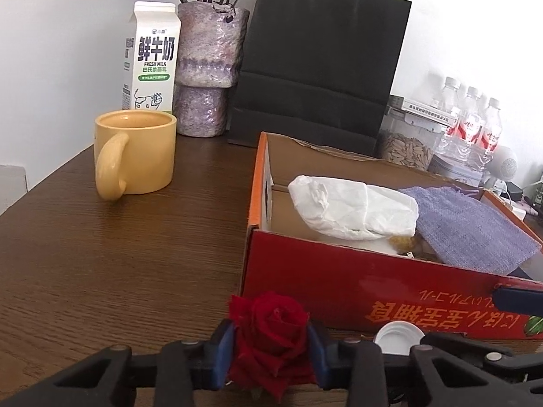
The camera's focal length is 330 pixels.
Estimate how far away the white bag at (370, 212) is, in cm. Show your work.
True size ≈ 10.3 cm
Endpoints: (292, 201), (416, 220)
Size in pixels = √((416 − 292)² + (220 − 201)²) = 125 px
Distance from the camera = focal length × true size / size in pixels = 330 × 10.3 / 125 = 27.2 cm
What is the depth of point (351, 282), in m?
0.197
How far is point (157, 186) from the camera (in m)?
0.347
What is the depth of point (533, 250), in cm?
22.4
